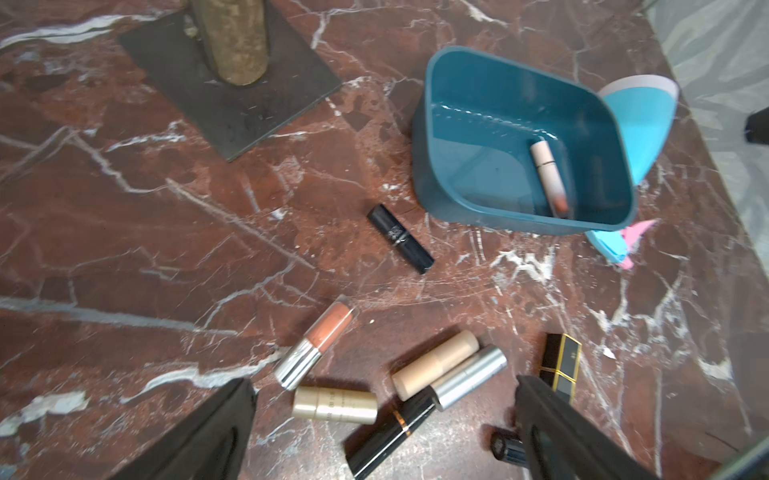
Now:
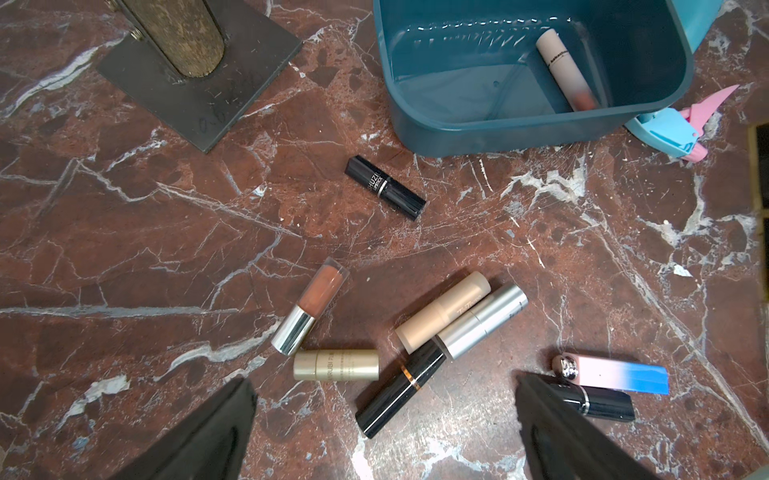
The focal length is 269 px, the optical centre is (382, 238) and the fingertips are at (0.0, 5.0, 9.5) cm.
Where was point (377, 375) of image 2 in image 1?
[374, 418]
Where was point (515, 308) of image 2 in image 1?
[496, 368]
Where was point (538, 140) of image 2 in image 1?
[523, 228]
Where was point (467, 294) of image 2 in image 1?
[459, 349]
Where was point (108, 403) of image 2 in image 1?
[52, 425]
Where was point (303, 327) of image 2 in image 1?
[308, 361]
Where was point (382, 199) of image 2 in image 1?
[395, 248]
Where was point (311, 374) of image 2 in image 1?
[311, 411]
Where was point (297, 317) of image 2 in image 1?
[304, 350]
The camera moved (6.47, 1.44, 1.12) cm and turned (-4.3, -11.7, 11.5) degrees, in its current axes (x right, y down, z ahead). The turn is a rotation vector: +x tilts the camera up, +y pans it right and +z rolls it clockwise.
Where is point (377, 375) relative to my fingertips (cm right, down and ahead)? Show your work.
Same point in image 1: (374, 418)
Lens distortion: small
Without the rotation = (374, 418) rotated by (4.3, 11.7, -11.5) degrees = (462, 387)
Shift in x = 462 − 377 = 85 px
Pixels from centre = 462 − 382 = 80 px
Depth = (focal length × move right − pixels from centre × move ahead) ÷ shift = (269 × 6.47 − 80 × 1.12) ÷ 85 = (1740.43 − 89.6) ÷ 85 = 1650.83 ÷ 85 = 19.4 cm
Right of the camera ≈ -0.3 cm
Down from the camera ≈ 9.2 cm
From the fingertips = (right, down, depth) − fingertips = (-0.3, 9.2, 19.4) − (0.0, 5.0, 9.5) = (-0.3, 4.2, 9.9) cm
Would the fingertips close on that exact spot? no
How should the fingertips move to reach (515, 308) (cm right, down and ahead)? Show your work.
Same point in image 1: (496, 368)
Lens distortion: small
Without the rotation = (496, 368) rotated by (4.3, 11.7, -11.5) degrees = (588, 326)
Shift in x = 588 − 515 = 73 px
Pixels from centre = 588 − 382 = 206 px
Depth = (focal length × move right − pixels from centre × move ahead) ÷ shift = (269 × 6.47 − 206 × 1.12) ÷ 73 = (1740.43 − 230.72) ÷ 73 = 1509.71 ÷ 73 = 20.7 cm
Right of the camera ≈ 10.2 cm
Down from the camera ≈ 5.0 cm
From the fingertips = (right, down, depth) − fingertips = (10.2, 5.0, 20.7) − (0.0, 5.0, 9.5) = (10.2, 0.0, 11.2) cm
Would the fingertips close on that exact spot? no
